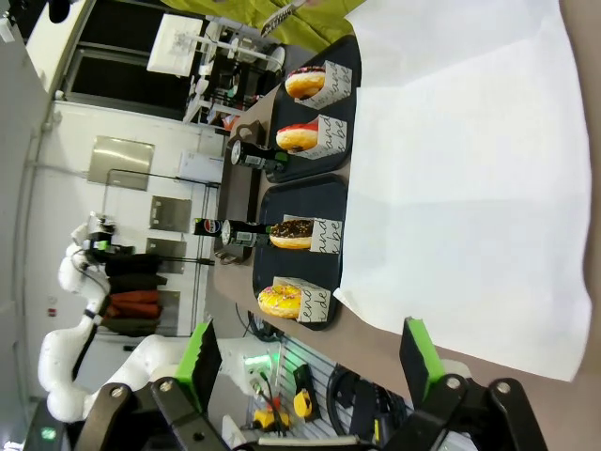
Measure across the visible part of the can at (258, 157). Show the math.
True size ~ 12.1 cm
Edges: (232, 151), (287, 164)
Apparent size = sqrt((287 - 232)**2 + (164 - 151)**2) = 57 px
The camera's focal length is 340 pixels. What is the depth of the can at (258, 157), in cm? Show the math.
Distance = focal length * true size / apparent size = 340 * 12.1 / 57 = 72.2 cm
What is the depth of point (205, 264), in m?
4.009
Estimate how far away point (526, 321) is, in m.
0.258
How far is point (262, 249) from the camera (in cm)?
79.2
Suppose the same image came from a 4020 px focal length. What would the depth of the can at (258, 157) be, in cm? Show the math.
Distance = focal length * true size / apparent size = 4020 * 12.1 / 57 = 853.4 cm
